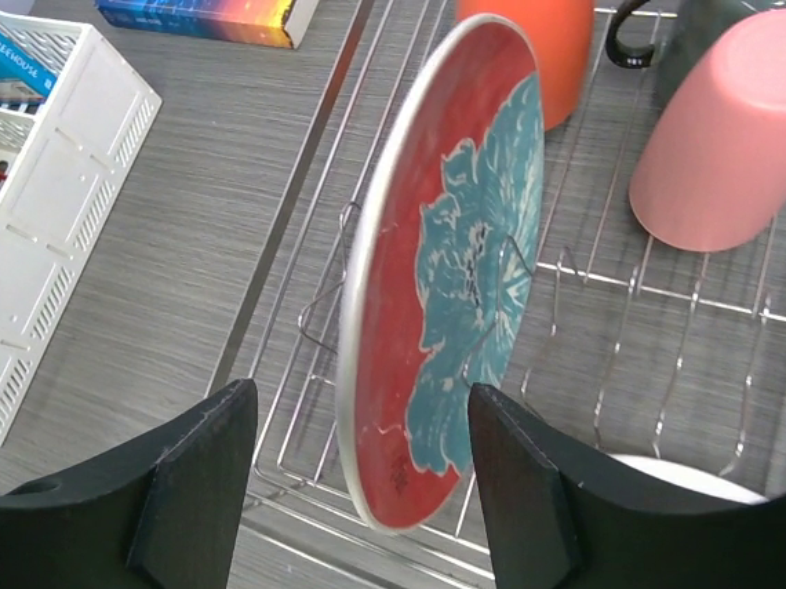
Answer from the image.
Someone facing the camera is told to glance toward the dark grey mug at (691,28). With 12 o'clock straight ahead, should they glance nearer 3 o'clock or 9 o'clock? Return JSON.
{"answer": "9 o'clock"}

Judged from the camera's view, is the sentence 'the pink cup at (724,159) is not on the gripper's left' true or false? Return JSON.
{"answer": "true"}

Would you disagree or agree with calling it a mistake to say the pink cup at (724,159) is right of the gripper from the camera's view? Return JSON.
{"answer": "disagree"}

